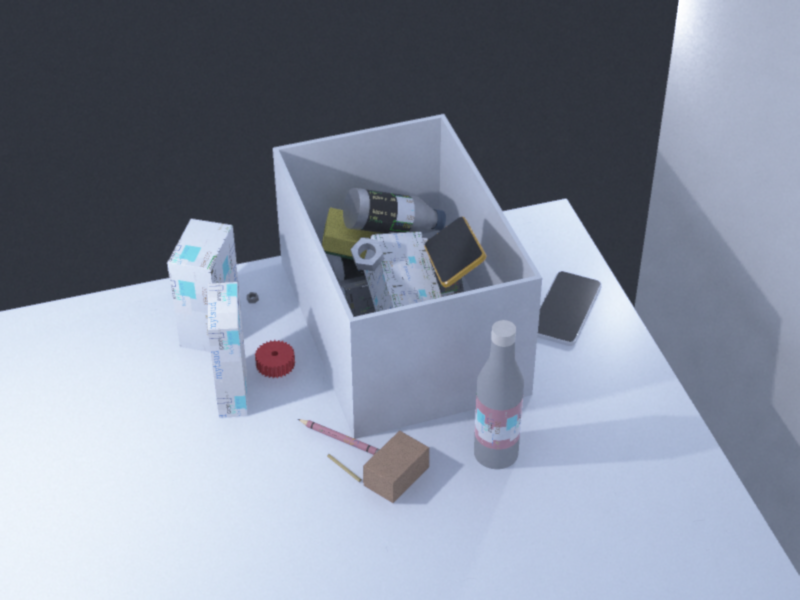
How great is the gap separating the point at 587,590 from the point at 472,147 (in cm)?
223.7

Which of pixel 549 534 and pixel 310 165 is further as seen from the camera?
pixel 310 165

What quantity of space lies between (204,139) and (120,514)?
2.168 meters

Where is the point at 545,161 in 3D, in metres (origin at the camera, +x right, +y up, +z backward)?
(0.383, 0.365, -3.864)

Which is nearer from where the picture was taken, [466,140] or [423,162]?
[423,162]

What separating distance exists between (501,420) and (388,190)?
485 mm

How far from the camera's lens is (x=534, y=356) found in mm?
1996

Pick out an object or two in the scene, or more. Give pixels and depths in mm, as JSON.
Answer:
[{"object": "bottle", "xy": [389, 212], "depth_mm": 2100}]

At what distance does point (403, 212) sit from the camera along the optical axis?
2110mm

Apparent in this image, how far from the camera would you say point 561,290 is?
7.201 ft

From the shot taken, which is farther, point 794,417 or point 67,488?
point 794,417

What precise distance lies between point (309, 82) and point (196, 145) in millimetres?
411

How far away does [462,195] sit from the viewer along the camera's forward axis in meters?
2.140

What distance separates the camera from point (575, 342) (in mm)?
2120

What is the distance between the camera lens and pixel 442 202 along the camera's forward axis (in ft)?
7.384

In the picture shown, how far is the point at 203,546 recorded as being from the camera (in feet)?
6.094

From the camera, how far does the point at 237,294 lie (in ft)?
6.406

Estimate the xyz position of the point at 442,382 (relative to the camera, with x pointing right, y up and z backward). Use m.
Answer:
(0.057, -0.111, -1.971)
